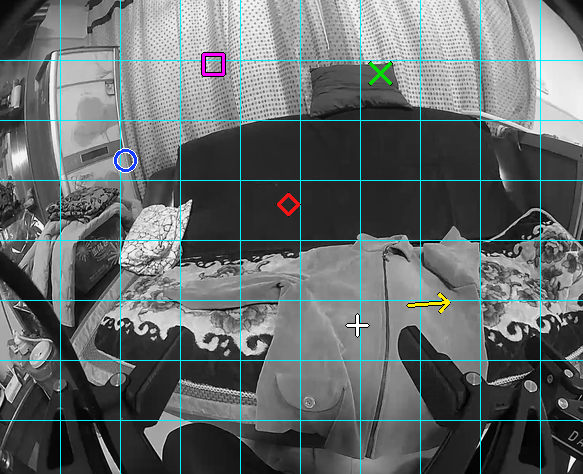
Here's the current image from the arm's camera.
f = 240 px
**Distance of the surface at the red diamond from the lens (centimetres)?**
82.6 centimetres

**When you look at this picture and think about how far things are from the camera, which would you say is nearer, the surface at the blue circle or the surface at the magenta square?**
The surface at the magenta square

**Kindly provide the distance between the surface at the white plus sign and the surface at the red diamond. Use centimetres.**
52.6 centimetres

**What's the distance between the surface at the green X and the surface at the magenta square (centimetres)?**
81.2 centimetres

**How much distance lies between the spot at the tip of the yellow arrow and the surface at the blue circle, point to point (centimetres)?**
158.5 centimetres

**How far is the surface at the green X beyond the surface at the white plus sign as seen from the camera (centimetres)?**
48.5 centimetres

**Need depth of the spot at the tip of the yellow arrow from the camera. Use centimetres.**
38.7 centimetres

